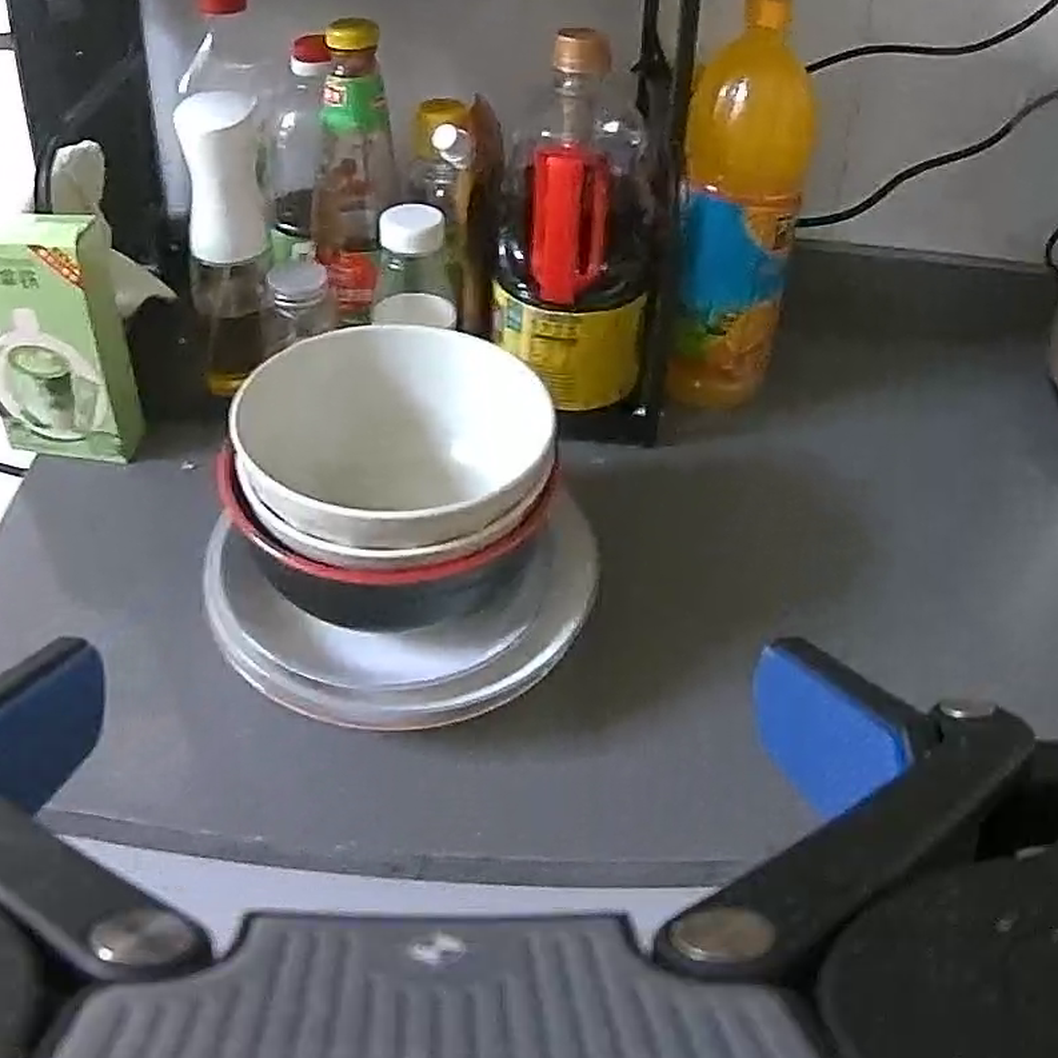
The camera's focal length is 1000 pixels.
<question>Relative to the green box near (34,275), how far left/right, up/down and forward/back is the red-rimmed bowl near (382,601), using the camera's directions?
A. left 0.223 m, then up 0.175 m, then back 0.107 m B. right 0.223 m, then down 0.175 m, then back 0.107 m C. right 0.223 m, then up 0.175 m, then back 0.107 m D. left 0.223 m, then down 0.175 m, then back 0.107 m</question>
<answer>B</answer>
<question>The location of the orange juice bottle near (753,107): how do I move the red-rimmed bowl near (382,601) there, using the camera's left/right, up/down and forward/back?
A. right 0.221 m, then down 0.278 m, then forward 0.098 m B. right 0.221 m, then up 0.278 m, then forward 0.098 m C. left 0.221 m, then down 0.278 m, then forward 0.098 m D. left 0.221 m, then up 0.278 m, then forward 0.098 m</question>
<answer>B</answer>
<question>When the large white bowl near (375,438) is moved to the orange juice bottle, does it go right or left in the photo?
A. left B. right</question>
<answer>B</answer>
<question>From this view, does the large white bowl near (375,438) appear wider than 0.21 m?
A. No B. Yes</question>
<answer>A</answer>
